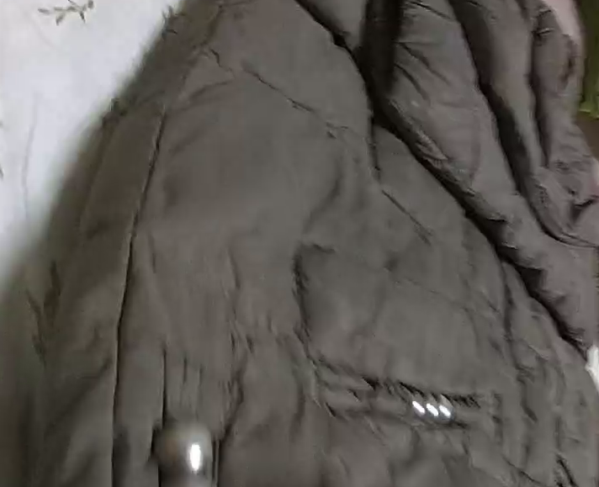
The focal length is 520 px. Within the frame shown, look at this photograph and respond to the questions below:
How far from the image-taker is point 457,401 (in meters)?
0.201

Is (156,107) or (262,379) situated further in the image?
(156,107)

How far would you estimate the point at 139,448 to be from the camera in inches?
3.30

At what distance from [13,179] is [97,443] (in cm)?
8.2

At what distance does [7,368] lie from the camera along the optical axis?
105 mm

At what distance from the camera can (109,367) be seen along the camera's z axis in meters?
0.087

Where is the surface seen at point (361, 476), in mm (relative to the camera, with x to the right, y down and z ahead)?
(18, 66, 138)

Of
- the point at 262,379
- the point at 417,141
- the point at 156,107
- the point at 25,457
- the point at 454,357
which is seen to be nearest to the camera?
the point at 25,457

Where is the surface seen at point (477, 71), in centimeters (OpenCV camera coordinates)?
(11.6, -12.1, 32.2)

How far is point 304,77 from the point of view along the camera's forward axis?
0.203 meters

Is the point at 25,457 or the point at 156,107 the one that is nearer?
the point at 25,457

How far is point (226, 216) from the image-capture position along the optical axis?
13.4 cm

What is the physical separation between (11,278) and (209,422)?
0.062 meters

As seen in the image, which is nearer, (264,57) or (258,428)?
(258,428)

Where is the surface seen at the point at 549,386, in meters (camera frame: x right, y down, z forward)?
(0.183, 0.094, 0.336)

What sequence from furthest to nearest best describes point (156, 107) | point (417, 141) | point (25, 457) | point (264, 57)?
1. point (417, 141)
2. point (264, 57)
3. point (156, 107)
4. point (25, 457)

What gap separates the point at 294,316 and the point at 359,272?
0.043 m

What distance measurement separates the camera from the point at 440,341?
0.670ft

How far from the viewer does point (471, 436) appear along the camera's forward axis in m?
0.200

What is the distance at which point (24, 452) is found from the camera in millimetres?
99

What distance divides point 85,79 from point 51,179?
4.4 centimetres

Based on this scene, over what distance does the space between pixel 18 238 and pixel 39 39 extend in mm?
74

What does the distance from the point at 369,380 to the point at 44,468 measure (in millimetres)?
107
